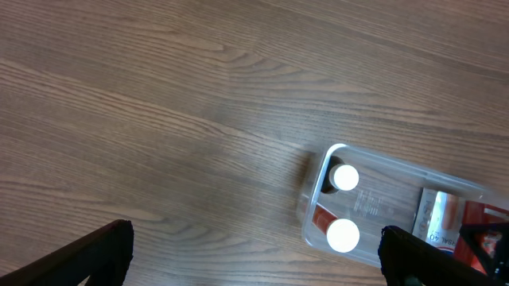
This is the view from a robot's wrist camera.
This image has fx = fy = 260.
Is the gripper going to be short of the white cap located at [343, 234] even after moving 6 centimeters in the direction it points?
yes

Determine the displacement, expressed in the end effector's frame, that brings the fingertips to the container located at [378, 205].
right by 19.9 centimeters, down by 19.9 centimeters and forward by 25.8 centimeters

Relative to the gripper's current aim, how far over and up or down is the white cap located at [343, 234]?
right by 9.2 centimeters and down by 12.9 centimeters

